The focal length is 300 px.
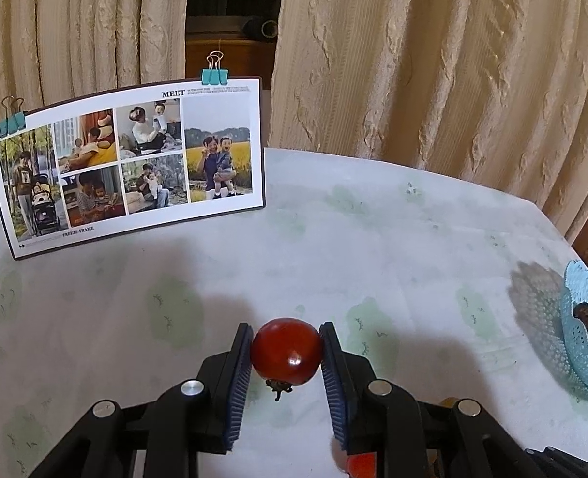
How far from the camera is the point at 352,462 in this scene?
130 millimetres

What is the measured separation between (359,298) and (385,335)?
0.041 m

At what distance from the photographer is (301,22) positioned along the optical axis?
18.66 inches

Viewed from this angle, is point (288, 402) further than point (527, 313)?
No

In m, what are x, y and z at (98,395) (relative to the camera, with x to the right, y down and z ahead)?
(-0.130, 0.103, 0.146)

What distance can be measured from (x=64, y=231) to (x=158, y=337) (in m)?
0.164

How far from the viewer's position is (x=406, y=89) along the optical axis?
59.2 centimetres

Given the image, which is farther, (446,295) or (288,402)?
(446,295)

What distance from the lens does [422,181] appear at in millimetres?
428

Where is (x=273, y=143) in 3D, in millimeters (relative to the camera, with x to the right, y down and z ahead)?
(-42, -203, 607)

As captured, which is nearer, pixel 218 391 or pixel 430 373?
pixel 218 391

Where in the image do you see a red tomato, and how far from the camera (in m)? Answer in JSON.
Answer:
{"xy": [287, 351], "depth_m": 0.110}

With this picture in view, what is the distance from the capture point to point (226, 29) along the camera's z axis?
0.584m

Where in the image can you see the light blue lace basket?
(580,318)

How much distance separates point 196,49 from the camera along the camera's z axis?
0.526 m

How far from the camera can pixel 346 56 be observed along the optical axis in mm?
504

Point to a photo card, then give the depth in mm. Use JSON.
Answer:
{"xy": [134, 168], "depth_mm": 254}

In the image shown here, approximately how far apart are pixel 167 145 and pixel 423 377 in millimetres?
303

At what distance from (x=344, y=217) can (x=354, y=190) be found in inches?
2.83

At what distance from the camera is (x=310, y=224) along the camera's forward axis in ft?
1.053
